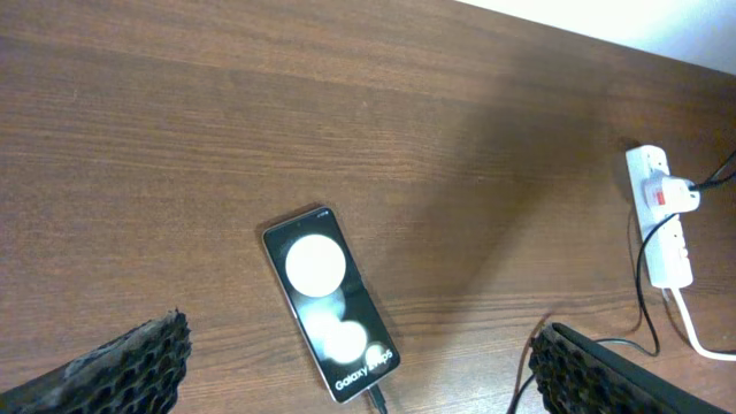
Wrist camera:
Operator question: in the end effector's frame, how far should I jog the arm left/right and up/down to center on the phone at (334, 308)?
left 31 millimeters; down 161 millimeters
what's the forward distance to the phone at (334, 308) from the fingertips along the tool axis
195 millimeters
